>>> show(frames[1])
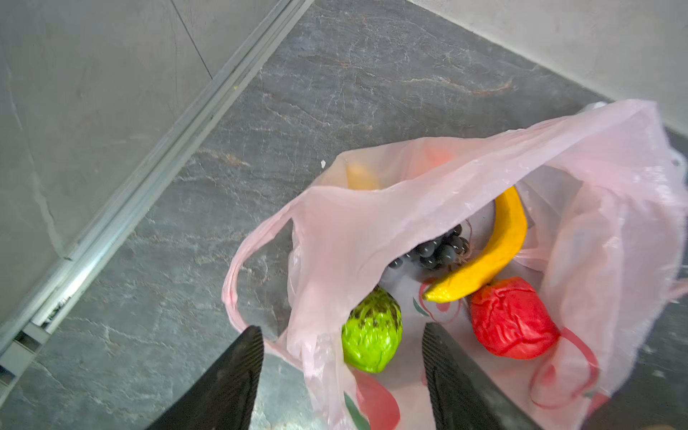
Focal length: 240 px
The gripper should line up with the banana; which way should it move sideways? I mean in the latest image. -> right
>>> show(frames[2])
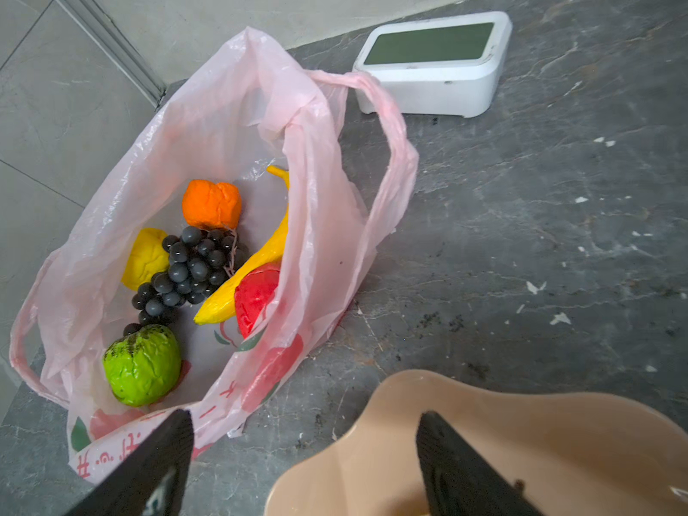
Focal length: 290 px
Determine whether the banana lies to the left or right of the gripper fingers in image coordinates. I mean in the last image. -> left
